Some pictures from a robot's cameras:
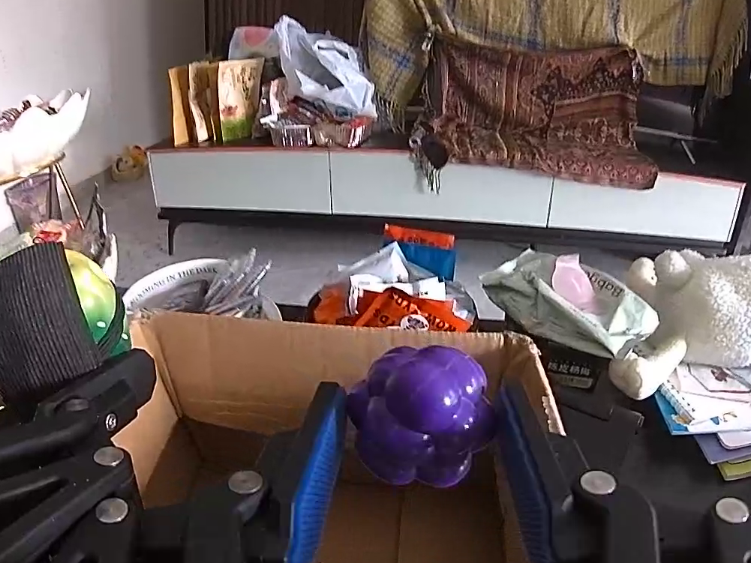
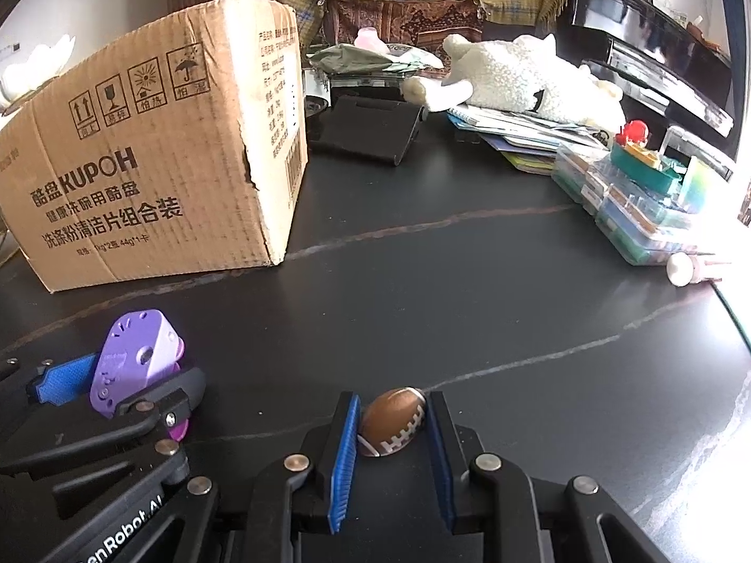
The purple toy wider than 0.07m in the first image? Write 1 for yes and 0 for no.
0
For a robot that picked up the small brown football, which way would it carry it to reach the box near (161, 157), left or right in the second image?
Left.
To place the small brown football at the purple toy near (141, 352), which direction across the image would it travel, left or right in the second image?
Left.
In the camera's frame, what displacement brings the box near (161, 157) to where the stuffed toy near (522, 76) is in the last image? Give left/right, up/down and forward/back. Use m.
Right by 0.265m, then up by 0.210m, then forward by 0.176m.
